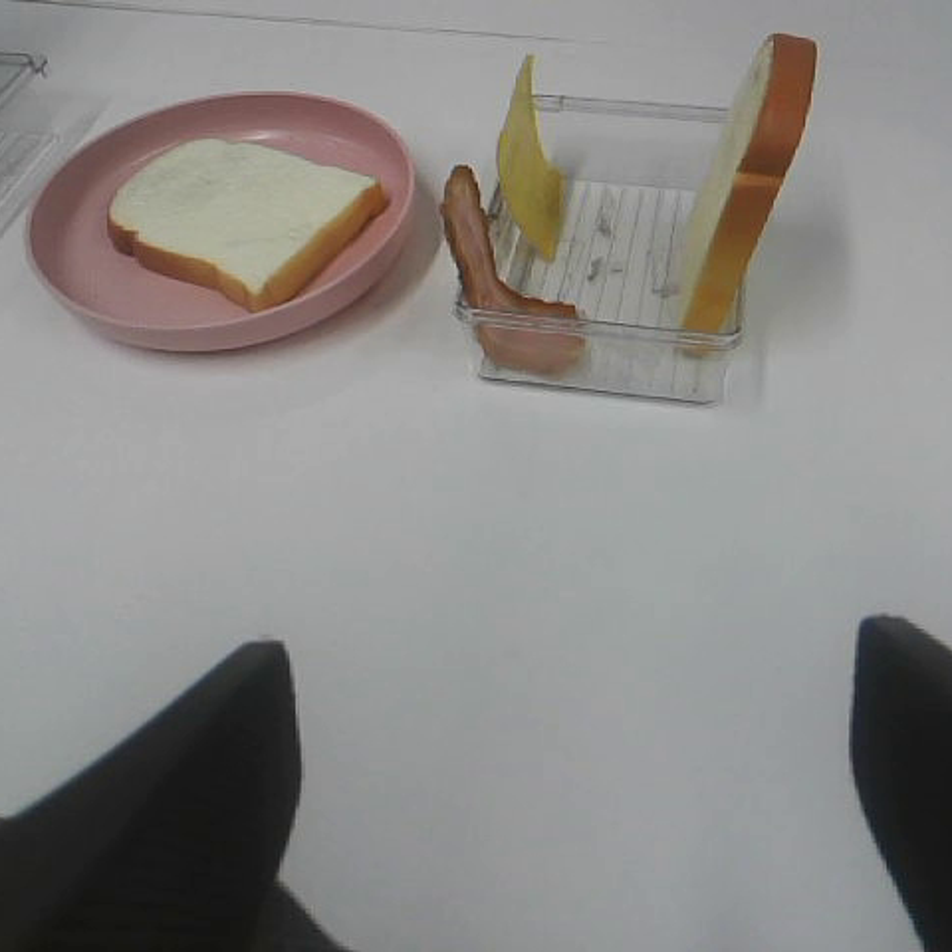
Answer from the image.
**The slice @ (x=244, y=219) — depth?**
From the lens, the slice @ (x=244, y=219) is about 529 mm away.

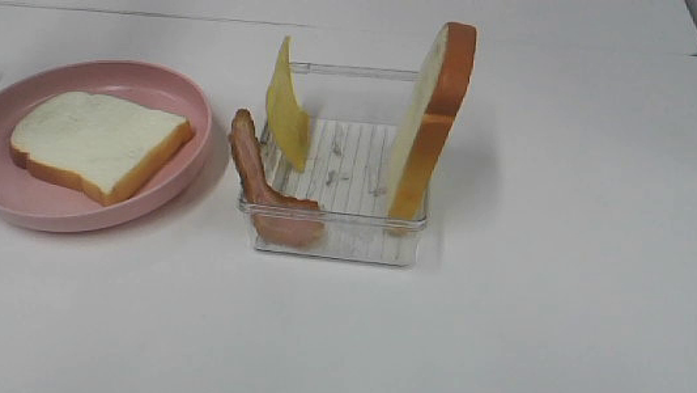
**The slice @ (x=100, y=144) — depth?**
From the lens, the slice @ (x=100, y=144) is about 529 mm away.

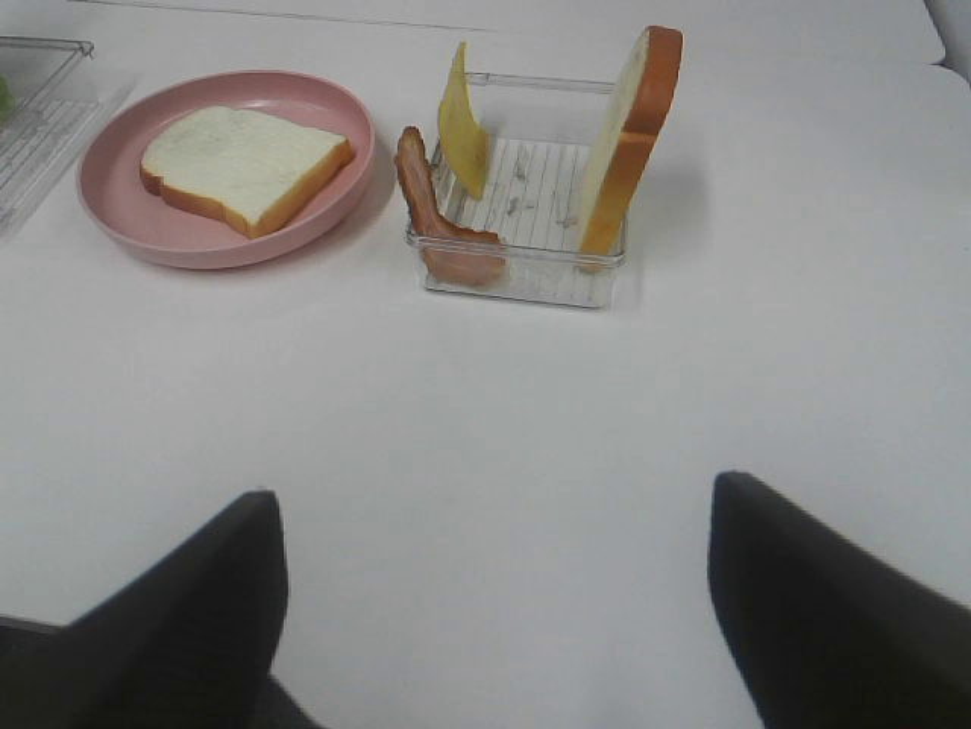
**The plate @ (x=167, y=236) — depth?**
From the lens, the plate @ (x=167, y=236) is about 514 mm away.

